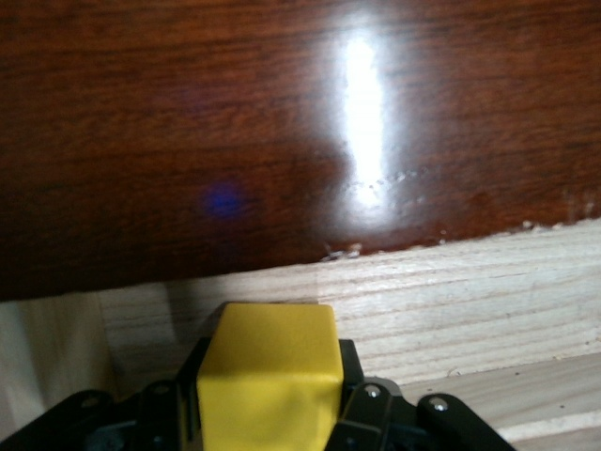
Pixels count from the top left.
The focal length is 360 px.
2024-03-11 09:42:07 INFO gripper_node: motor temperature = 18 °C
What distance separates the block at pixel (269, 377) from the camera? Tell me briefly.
Somewhere near 11.8 cm.
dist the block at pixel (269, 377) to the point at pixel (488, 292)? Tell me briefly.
13.1 cm
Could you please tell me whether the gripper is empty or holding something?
The gripper is holding something between its jaws.
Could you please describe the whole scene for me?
A glossy, dark reddish-brown wooden surface fills the upper part of the view, with a bright white reflection, a faint blue spot and a chipped edge. Below it is pale, unfinished-looking wood with visible grain. At the bottom, black gripper jaws hold a yellow block.
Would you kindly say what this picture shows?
A black gripper holds a yellow block near a glossy dark brown wooden surface and some pale wood.
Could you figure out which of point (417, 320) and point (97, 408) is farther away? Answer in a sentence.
I'd go with point (417, 320).
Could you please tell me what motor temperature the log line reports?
18 °C
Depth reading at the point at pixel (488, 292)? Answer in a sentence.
That's 19.0 cm.
